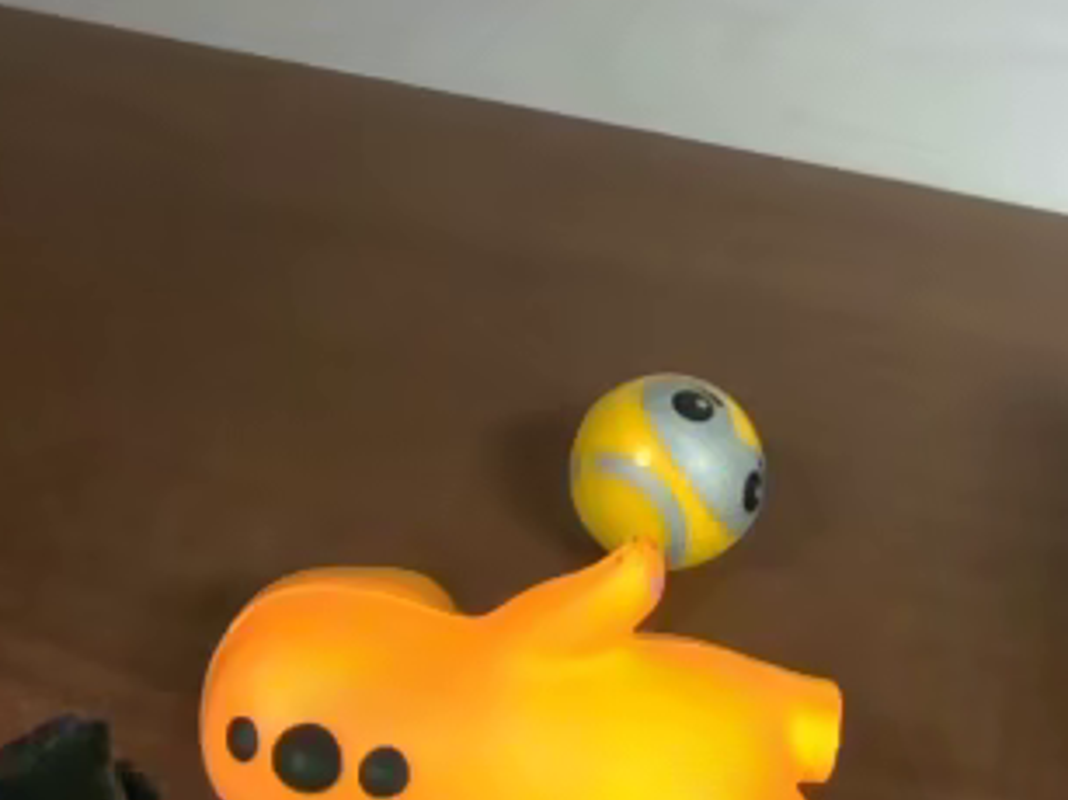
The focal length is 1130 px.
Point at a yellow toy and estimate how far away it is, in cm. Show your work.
Position in the image: (558, 756)
Opposite edges: (224, 799), (835, 748)
Size in the image = √((835 − 224)² + (799 − 748)²) = 613 px
Real size ≈ 12.4 cm
Distance from the camera = focal length × real size ÷ size in the image = 1130 × 12.4 ÷ 613 = 22.9 cm
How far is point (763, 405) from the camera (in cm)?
42.8
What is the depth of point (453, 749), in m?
0.221
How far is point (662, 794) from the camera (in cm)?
22.0
